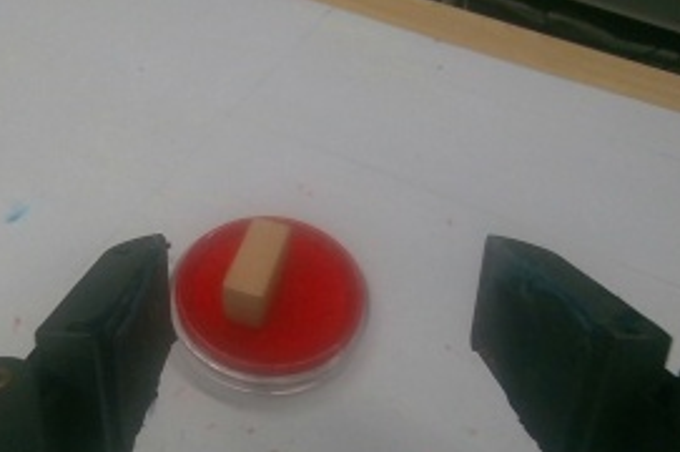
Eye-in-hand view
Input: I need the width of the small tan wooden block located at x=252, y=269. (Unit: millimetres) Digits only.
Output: 17
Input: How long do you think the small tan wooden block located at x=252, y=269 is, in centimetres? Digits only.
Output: 4.1
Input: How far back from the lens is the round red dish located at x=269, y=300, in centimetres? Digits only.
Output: 19.7
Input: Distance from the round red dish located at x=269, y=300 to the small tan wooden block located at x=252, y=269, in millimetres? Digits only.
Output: 13
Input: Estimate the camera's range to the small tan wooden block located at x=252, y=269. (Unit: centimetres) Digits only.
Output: 19.4
